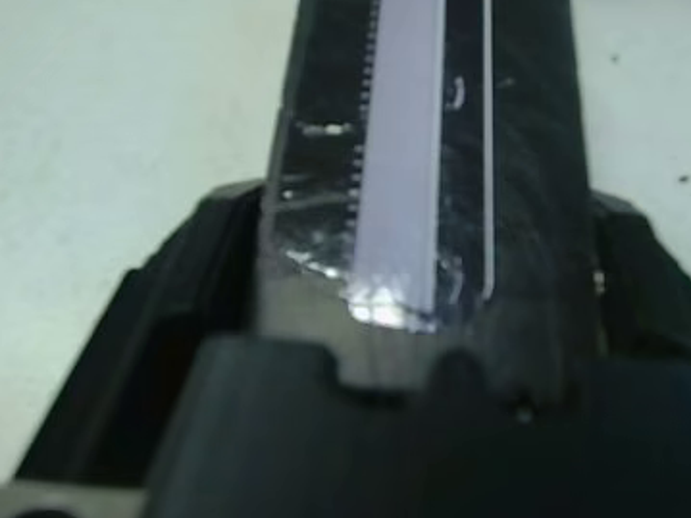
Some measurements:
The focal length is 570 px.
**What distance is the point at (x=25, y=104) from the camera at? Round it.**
About 15 centimetres.

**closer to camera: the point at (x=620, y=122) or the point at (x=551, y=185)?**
The point at (x=551, y=185).

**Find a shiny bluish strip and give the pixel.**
(x=407, y=68)

